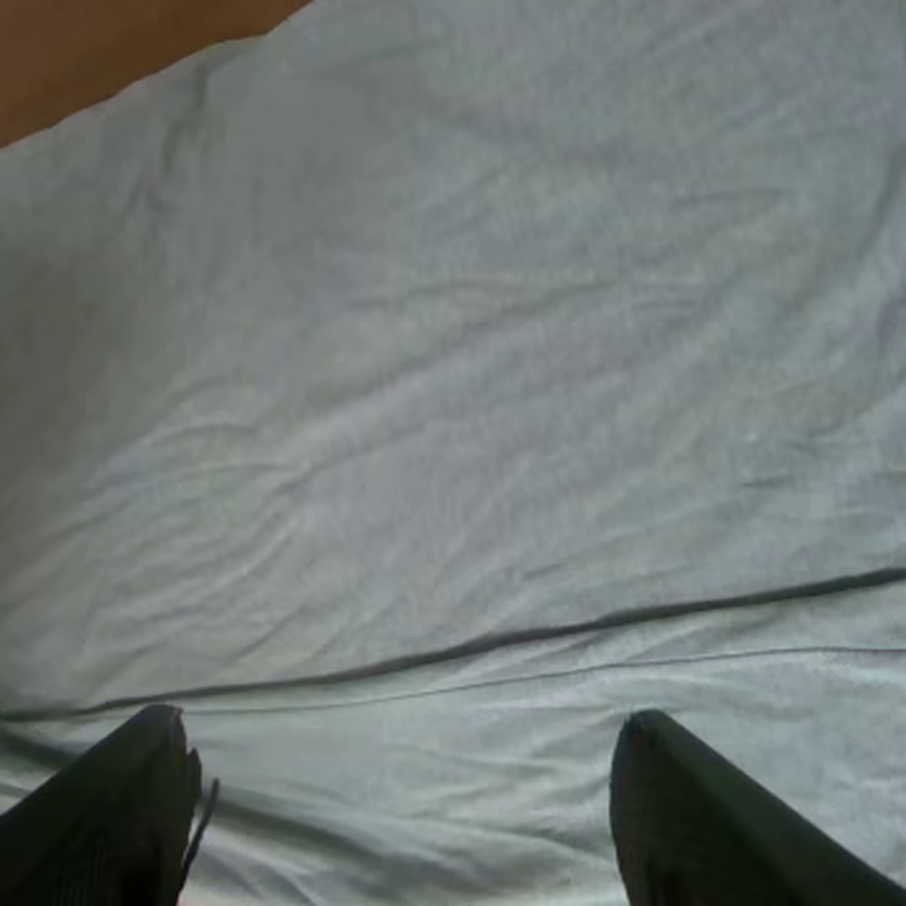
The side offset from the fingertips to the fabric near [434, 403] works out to 1 centimeter right.
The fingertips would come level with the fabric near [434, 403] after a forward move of 22 centimeters.
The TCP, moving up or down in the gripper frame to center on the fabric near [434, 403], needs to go 4 centimeters down.
